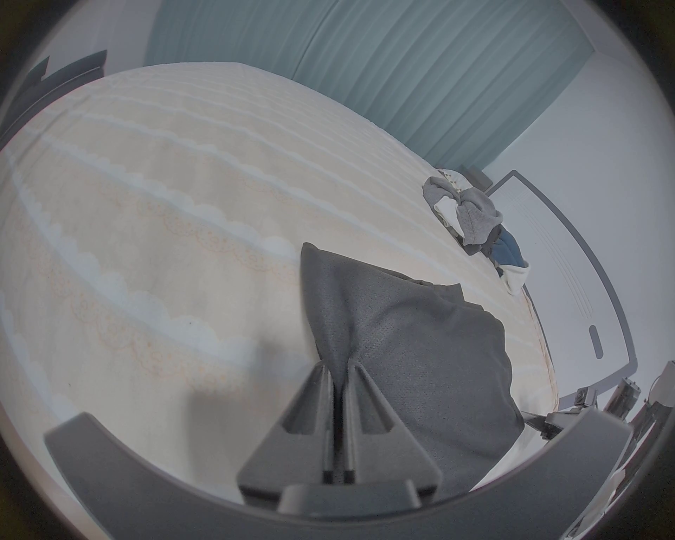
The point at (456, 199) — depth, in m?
Somewhere near 0.411 m.
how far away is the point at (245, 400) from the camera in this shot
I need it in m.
About 0.071 m from the camera.
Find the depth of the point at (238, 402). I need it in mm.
I'd estimate 69 mm.
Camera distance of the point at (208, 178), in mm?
It's roughly 127 mm from the lens.
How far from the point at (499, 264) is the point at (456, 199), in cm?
Around 30.1 cm, point to point.
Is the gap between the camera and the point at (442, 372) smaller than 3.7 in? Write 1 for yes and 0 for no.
0
